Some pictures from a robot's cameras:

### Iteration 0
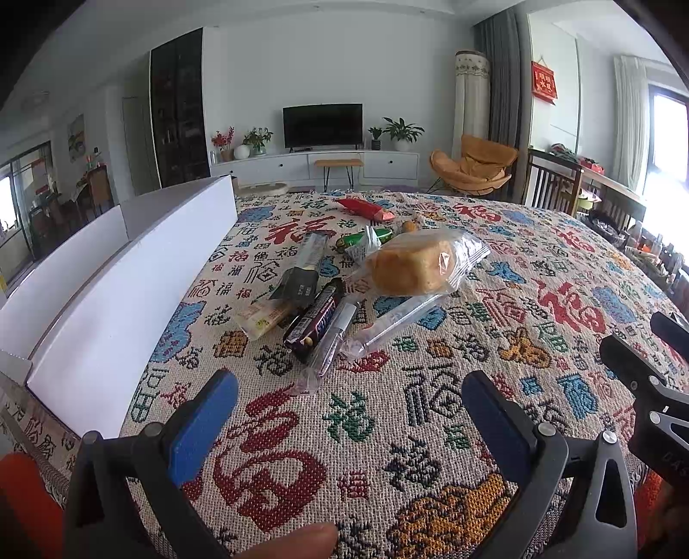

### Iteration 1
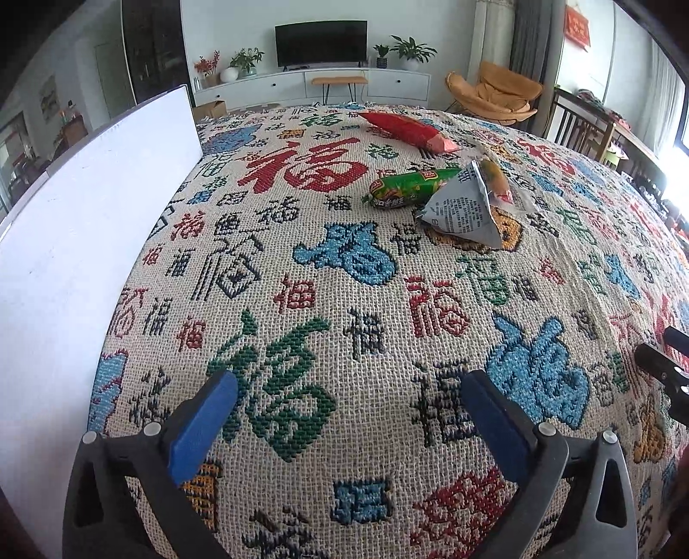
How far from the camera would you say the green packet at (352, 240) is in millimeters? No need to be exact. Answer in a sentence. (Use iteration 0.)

It's roughly 365 mm from the lens.

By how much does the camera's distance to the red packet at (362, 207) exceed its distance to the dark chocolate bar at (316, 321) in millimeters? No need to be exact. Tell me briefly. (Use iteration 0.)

About 250 mm.

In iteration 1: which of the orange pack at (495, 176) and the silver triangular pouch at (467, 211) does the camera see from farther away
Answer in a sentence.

The orange pack is the more distant one.

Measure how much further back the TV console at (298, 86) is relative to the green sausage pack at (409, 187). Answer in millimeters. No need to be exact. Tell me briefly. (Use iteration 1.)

1715 mm.

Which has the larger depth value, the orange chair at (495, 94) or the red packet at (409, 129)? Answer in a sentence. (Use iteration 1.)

I think the orange chair.

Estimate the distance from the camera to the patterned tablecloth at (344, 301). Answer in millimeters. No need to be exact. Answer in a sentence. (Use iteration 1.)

Its depth is about 135 mm.

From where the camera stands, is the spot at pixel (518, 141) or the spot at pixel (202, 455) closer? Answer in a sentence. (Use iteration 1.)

The spot at pixel (202, 455) is in front.

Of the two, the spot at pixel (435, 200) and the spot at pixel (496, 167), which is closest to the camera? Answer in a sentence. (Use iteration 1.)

The spot at pixel (435, 200) is the nearer one.

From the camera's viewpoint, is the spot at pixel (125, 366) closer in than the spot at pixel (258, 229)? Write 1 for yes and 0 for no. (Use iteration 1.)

1

